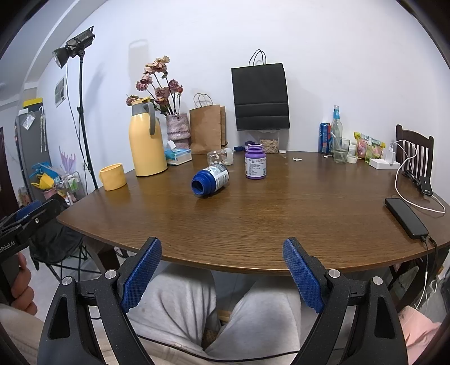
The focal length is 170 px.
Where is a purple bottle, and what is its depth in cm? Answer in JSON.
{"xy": [255, 161], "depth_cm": 47.8}
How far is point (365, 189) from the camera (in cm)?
37.5
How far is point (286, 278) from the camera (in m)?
0.313
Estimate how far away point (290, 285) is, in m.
0.295
